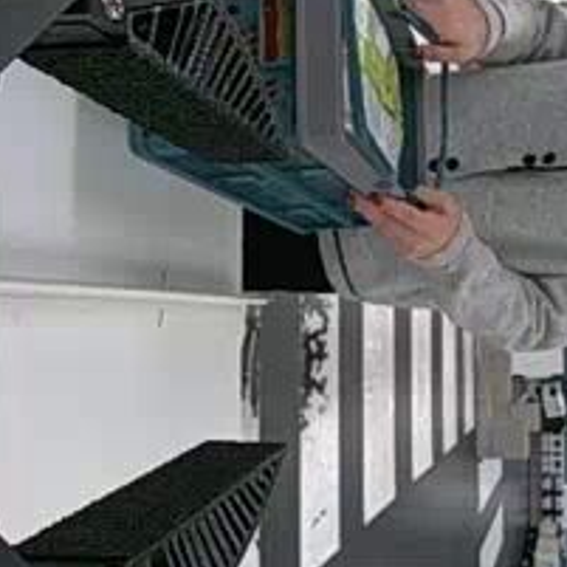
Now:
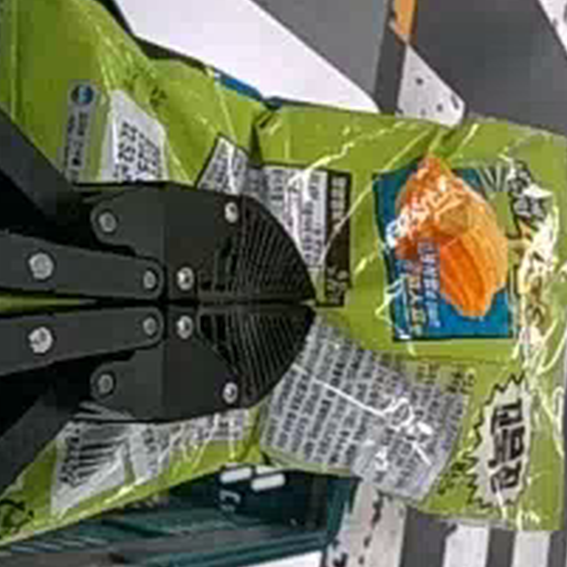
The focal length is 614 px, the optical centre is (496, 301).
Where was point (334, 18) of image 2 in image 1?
out of view
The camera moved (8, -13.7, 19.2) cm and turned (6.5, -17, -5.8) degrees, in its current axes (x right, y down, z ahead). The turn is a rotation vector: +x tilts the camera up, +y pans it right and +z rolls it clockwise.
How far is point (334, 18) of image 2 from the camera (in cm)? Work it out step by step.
Same point in image 1: out of view, so can't triangulate
Estimated depth ≈ 164.2 cm
